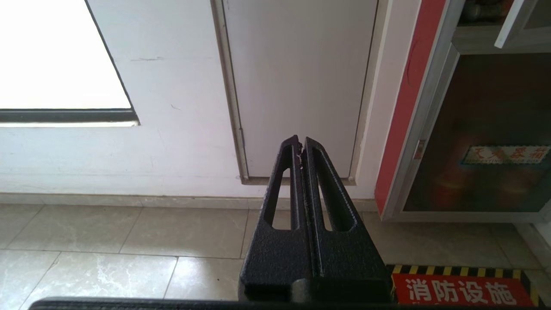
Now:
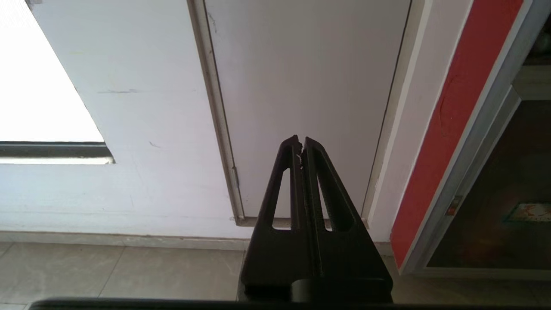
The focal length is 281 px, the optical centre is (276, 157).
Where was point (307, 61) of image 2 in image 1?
[301, 32]
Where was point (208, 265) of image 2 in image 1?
[217, 220]
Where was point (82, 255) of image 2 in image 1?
[106, 214]
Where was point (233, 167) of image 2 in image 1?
[240, 128]
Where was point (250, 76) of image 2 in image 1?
[255, 46]
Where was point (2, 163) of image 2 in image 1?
[44, 127]
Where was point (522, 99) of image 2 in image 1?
[461, 53]
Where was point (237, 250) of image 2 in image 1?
[242, 208]
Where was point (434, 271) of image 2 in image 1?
[409, 215]
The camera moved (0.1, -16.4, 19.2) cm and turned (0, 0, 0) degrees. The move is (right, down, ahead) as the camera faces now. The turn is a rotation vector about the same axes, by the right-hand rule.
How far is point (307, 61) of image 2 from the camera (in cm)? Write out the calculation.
In image 1: (301, 32)
Lens distortion: small
Corrected for the turn = (301, 32) rotated by (0, 0, 0) degrees = (301, 32)
Parallax in y = 32 - 61 = -29 px
Pixels from centre = 32 - 157 = -125 px
Depth = (focal length * move down - pixels from centre * move ahead) / parallax = (281 * (-16.4) - (-125) * 19.2) / (-29) = (-4608.4 - (-2400)) / (-29) = -2208.4 / (-29) = 76.2 cm
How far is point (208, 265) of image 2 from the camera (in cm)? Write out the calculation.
In image 1: (217, 220)
Lens distortion: small
Corrected for the turn = (217, 220) rotated by (0, 0, 0) degrees = (217, 220)
Parallax in y = 220 - 265 = -45 px
Pixels from centre = 220 - 157 = 63 px
Depth = (focal length * move down - pixels from centre * move ahead) / parallax = (281 * (-16.4) - 63 * 19.2) / (-45) = (-4608.4 - 1209.6) / (-45) = -5818 / (-45) = 129.3 cm
